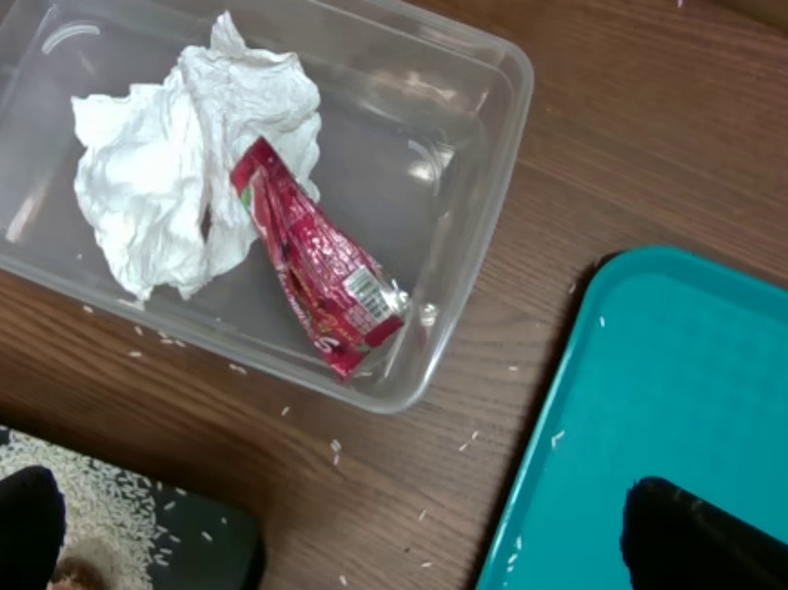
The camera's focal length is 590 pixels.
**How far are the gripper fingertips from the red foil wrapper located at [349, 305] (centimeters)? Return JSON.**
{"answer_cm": 24.9}

